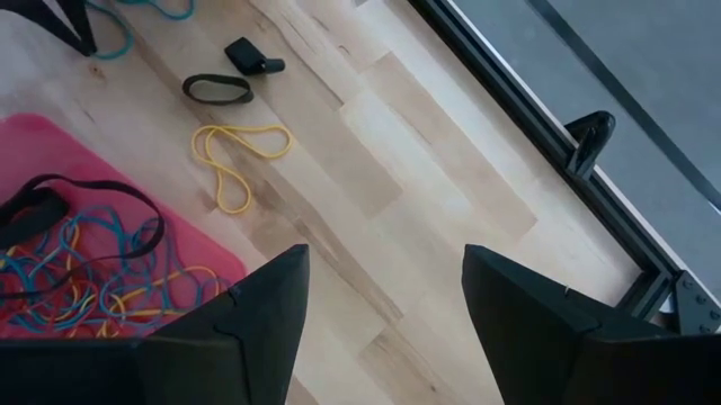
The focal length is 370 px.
The 3D distance between point (185, 18) and point (561, 309) comes to 14.7 inches.
The z-distance from the camera to point (629, 151) is 57.6 inches.
The 3D distance between point (28, 269) and point (665, 251) comes to 22.2 inches.
The real-world distance between point (490, 117) and point (196, 217) is approximately 11.6 inches.
Checking point (665, 251) against point (561, 309), the one with less depth is point (561, 309).
Along the camera's viewing axis, point (28, 269) is 10.6 inches out.
Comparing point (490, 117) and point (196, 217), the smaller distance from the camera belongs to point (196, 217).
